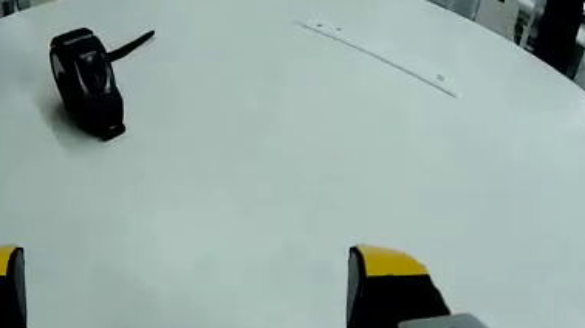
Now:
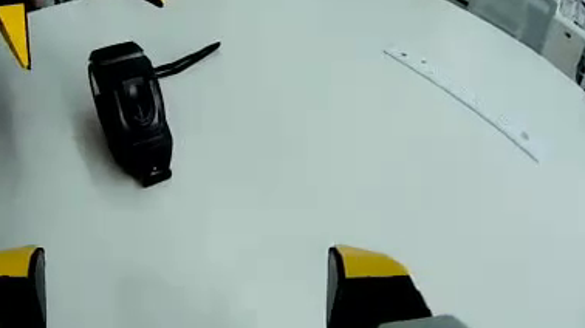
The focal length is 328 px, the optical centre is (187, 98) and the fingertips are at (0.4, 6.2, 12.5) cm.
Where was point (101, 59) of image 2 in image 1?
[62, 41]
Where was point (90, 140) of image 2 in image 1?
[54, 114]
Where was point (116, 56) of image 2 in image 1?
[73, 38]
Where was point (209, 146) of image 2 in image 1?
[159, 119]
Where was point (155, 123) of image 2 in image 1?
[108, 87]
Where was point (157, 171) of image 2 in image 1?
[113, 126]
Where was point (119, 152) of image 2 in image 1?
[80, 117]
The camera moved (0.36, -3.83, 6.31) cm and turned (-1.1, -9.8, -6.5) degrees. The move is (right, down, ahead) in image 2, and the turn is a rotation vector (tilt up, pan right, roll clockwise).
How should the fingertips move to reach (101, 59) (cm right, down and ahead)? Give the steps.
Same point in image 1: (62, 41)
Lens distortion: too large to triangulate
Depth by eye ≈ 23.7 cm
Right of the camera ≈ -6.4 cm
Down from the camera ≈ -2.9 cm
From the fingertips = (right, down, depth) − fingertips = (-6.4, -2.9, 23.7) − (0.4, 6.2, 12.5) = (-6.8, -9.1, 11.2) cm
Between the fingers? no
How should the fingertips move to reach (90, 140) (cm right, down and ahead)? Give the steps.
Same point in image 1: (54, 114)
Lens distortion: small
Without the rotation = (54, 114) rotated by (1.1, 9.8, 6.5) degrees = (115, 96)
Shift in y = 96 − 140 = -44 px
Pixels from centre = 96 − 98 = -2 px
Depth = (focal length × move down − pixels from centre × move ahead) ÷ shift = (328 × (-3.83) − (-2) × 6.31) ÷ (-44) = (-1256.24 − (-12.62)) ÷ (-44) = -1243.62 ÷ (-44) = 28.3 cm
Right of the camera ≈ -8.7 cm
Down from the camera ≈ 3.7 cm
From the fingertips = (right, down, depth) − fingertips = (-8.7, 3.7, 28.3) − (0.4, 6.2, 12.5) = (-9.1, -2.5, 15.8) cm
Between the fingers? no
